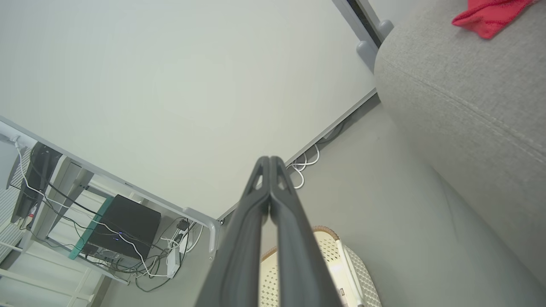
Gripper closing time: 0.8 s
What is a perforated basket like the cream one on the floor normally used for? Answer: It is normally used for holding laundry or other household items.
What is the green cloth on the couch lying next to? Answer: The cloth is red, not green.
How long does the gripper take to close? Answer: 0.8 s
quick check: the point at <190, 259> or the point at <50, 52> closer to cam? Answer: the point at <50, 52>
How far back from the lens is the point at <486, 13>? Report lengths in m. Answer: 0.188 m
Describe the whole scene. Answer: The tilted view shows a room with a grey floor, a large white panel and a grey upholstered piece of furniture with red fabric on it. A cream perforated basket sits on the floor behind the gripper's fingers. Tangled cables and dark equipment are at the lower left.
